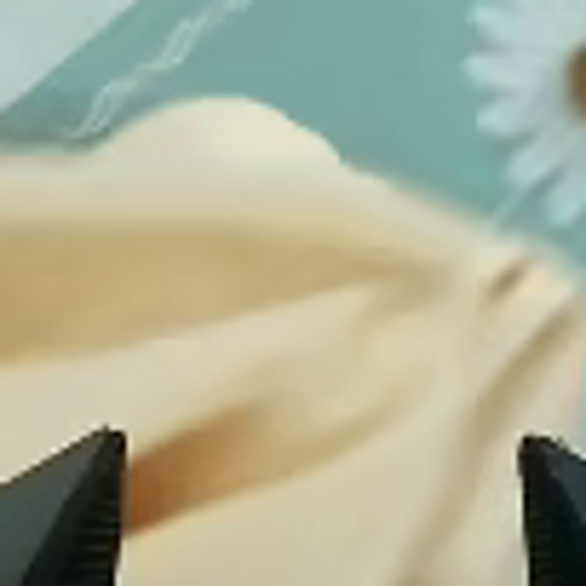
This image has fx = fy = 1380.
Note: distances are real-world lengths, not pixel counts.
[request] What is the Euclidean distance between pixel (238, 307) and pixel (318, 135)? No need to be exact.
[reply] 7 cm.
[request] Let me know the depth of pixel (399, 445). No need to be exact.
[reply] 40 cm.
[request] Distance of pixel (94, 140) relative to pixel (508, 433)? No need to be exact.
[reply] 16 cm.
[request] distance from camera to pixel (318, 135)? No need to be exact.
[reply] 43 cm.
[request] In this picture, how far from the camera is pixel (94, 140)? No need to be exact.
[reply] 40 cm.
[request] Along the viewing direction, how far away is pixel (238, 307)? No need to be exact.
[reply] 40 cm.
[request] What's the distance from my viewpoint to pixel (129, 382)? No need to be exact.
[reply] 39 cm.
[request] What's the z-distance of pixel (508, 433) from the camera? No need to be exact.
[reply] 43 cm.
